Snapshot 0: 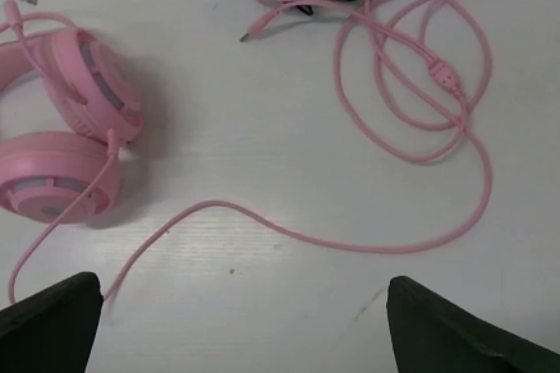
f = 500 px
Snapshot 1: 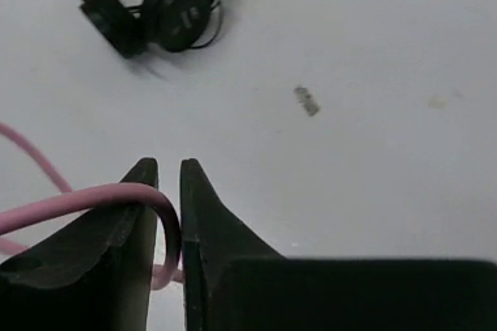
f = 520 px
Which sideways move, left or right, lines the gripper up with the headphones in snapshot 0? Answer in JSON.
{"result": "left"}

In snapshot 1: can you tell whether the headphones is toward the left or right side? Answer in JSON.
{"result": "left"}

